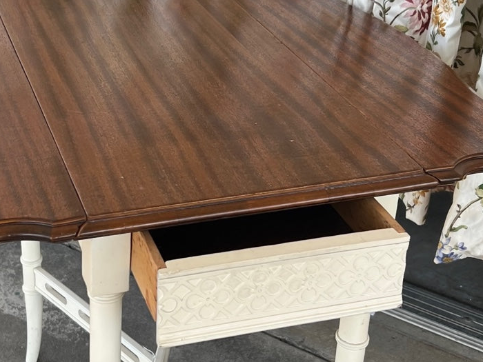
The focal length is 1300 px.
What's the camera's distance to the carved drawer front at pixel (268, 270), in meters? Roughly is fine. Format: JSON
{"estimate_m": 1.9}
Measure point (40, 101) to the carved drawer front at pixel (268, 270), straight line. (in meters) Roughly is fine. Format: JSON
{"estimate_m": 0.5}
Let me know the depth of point (449, 114). (in meters) Roughly is fine. Format: JSON
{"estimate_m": 2.0}
what depth is point (40, 101) at
(in meters) Roughly is fine. Format: JSON
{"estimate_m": 2.0}
Say the depth of point (374, 90). (in meters) Roughly is fine. Format: JSON
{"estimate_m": 2.1}
